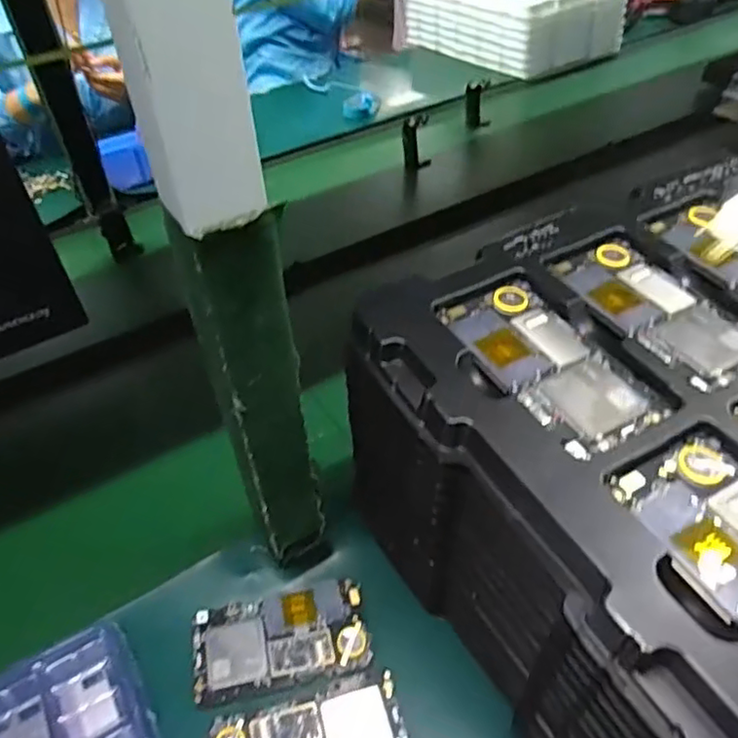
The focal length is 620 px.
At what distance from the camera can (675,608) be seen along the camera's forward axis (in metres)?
0.25

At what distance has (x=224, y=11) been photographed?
0.760ft

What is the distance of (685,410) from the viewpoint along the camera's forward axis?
319mm

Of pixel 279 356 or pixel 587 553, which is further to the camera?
pixel 279 356

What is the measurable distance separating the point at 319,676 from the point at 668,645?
0.26 metres

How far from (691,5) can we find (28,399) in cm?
154.8

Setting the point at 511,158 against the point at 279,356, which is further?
the point at 511,158

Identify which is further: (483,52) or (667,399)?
(483,52)

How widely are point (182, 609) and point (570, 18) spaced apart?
120.2 cm

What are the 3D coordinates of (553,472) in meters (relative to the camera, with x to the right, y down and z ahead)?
(0.086, 0.049, 0.295)

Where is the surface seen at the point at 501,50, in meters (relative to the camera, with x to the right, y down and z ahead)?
(0.259, -0.625, 1.244)

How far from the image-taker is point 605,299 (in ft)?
1.25

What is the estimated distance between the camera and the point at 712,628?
249mm

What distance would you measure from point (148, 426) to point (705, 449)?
0.65 meters

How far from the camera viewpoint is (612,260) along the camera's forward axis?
0.41m

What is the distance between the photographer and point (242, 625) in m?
0.45

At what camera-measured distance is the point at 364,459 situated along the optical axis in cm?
46.8

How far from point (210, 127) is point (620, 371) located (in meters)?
0.24

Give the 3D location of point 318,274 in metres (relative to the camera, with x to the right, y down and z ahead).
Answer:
(-0.069, -0.128, 0.843)

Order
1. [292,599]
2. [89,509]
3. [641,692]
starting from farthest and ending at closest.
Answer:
1. [89,509]
2. [292,599]
3. [641,692]

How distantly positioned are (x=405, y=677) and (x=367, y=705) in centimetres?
3.2

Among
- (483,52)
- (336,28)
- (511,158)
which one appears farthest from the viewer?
(336,28)

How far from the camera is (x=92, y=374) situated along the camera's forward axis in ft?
2.33
